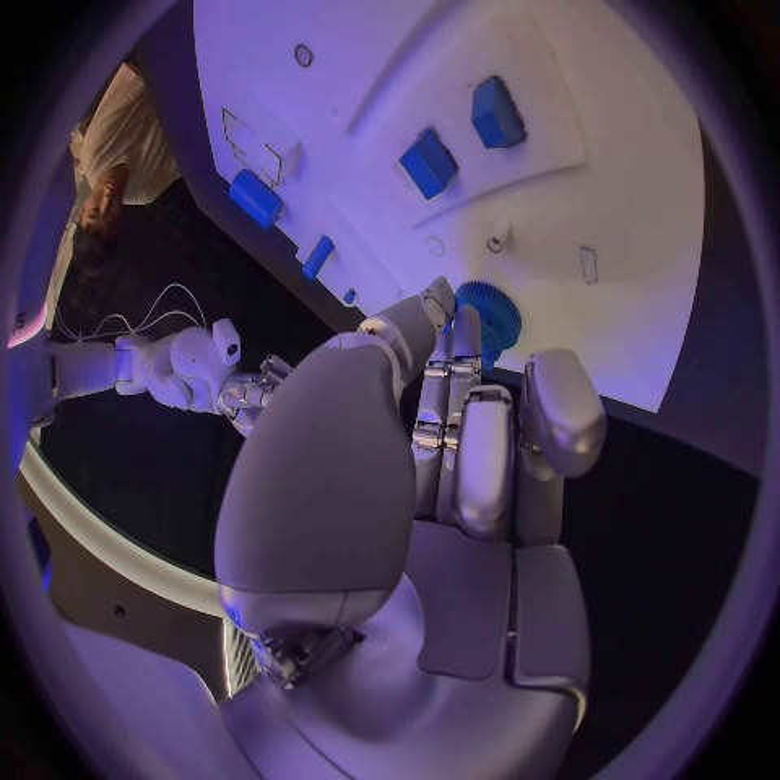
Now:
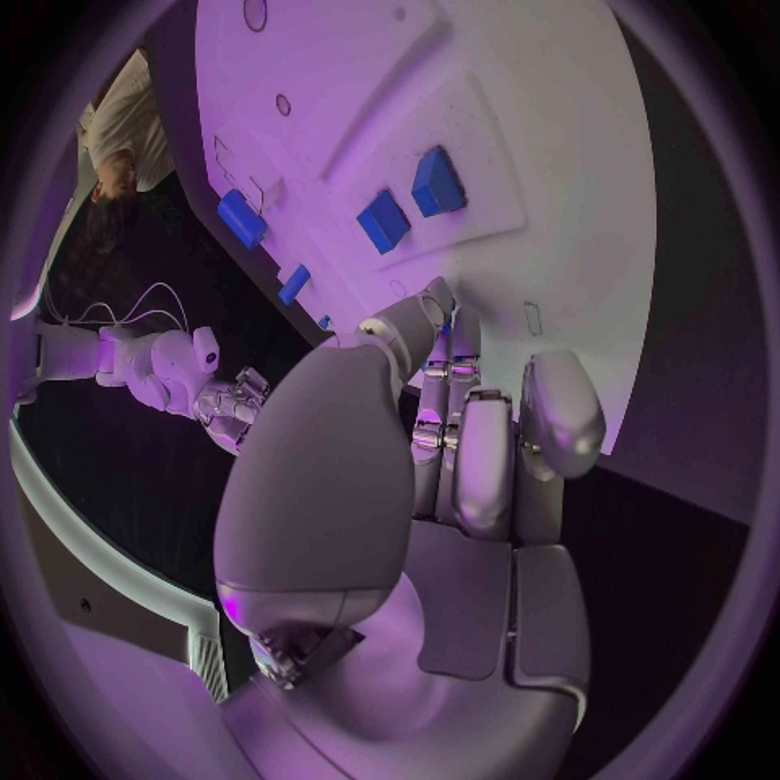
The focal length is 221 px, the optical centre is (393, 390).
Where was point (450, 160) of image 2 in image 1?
[508, 91]
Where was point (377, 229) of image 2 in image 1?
[425, 170]
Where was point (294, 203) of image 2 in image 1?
[315, 168]
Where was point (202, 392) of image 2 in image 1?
[225, 385]
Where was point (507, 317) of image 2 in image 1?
[560, 266]
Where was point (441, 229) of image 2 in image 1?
[491, 171]
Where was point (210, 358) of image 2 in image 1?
[231, 350]
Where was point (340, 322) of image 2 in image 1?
[367, 294]
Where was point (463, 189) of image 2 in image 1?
[522, 122]
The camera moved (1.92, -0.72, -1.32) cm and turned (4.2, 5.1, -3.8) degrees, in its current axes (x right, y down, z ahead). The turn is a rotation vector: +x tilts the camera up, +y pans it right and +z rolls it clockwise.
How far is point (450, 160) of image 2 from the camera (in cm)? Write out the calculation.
In image 1: (508, 91)
Lens distortion: too large to triangulate
Estimated depth ≈ 6.7 cm
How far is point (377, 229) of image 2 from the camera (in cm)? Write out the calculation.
In image 1: (425, 170)
Lens distortion: too large to triangulate
Estimated depth ≈ 9.8 cm
